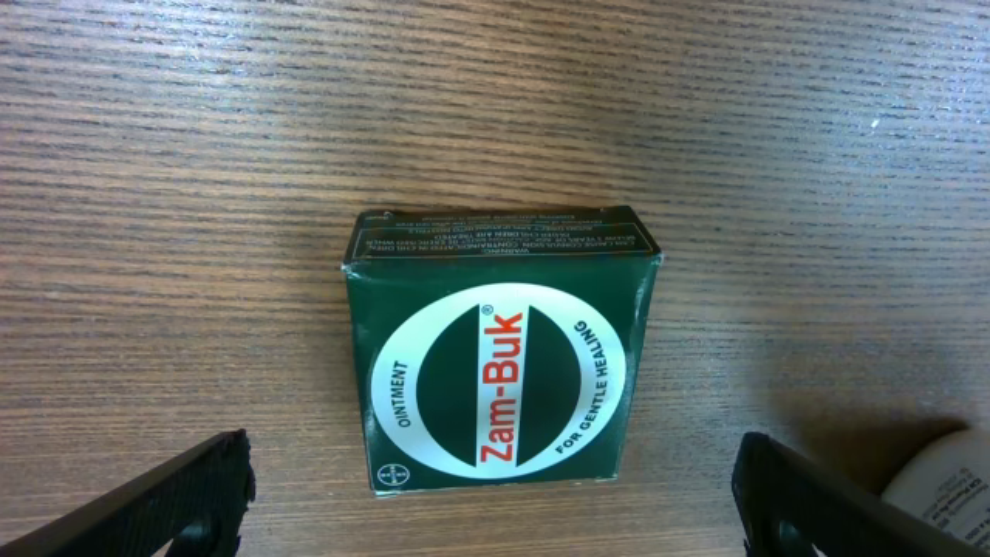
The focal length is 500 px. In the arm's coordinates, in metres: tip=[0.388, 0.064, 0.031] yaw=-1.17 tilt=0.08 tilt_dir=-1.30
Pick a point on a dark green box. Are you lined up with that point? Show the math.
Dark green box: pixel (500, 296)
Where the gripper would land: (486, 396)
Error right in the image ≈ 0.002 m
Error up in the image ≈ 0.025 m
Image right, in the arm's axes = (cos(yaw), sin(yaw)) = (cos(-1.17), sin(-1.17)) = (0.390, -0.921)
Image up, in the arm's axes = (-sin(yaw), cos(yaw)) = (0.921, 0.390)
Move = error right × image right + error up × image up = 0.002 × (0.390, -0.921) + 0.025 × (0.921, 0.390) = (0.024, 0.008) m
Goal = tip + move = (0.388, 0.064) + (0.024, 0.008) = (0.412, 0.072) m
Distance to move = √(0.024² + 0.008²) = 0.025 m
Lined up (within 0.02 m)? 0.025 ≥ 0.02, so no
